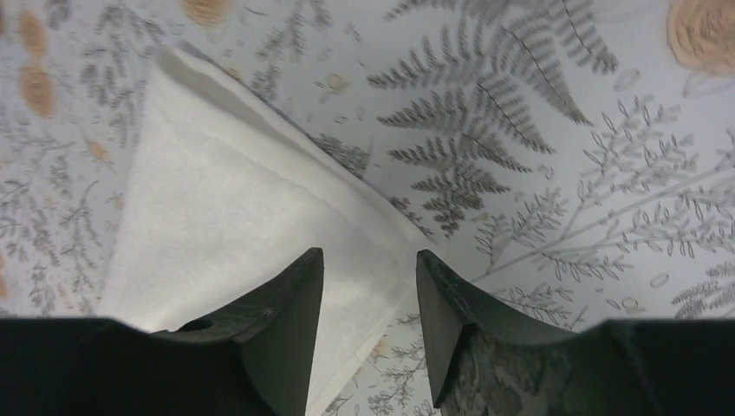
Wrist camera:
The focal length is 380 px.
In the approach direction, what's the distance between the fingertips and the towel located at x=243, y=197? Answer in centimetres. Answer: 8 centimeters
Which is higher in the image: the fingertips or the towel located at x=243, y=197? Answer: the towel located at x=243, y=197
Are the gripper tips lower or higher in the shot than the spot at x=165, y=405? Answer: higher
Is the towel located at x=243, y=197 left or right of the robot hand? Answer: left
